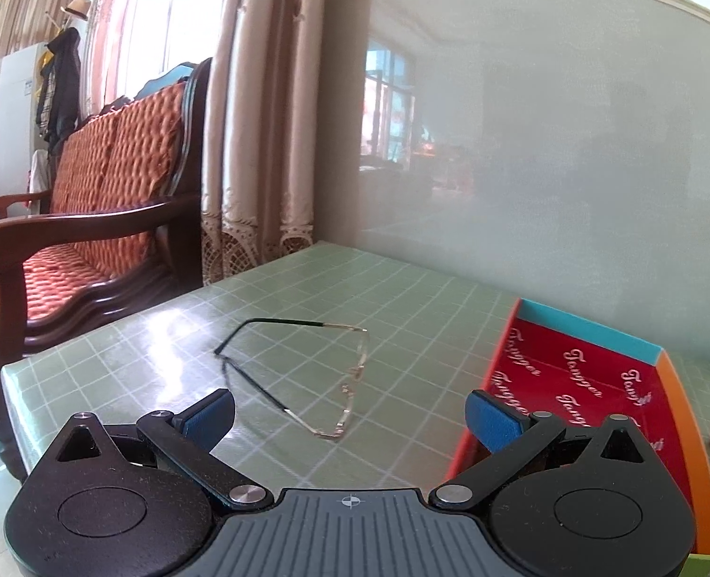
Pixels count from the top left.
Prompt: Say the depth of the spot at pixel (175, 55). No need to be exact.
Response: 95 cm

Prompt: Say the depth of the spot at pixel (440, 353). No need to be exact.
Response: 32 cm

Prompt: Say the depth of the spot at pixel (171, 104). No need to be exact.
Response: 65 cm

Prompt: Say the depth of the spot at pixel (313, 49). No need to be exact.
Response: 51 cm

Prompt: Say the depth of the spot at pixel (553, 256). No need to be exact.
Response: 47 cm

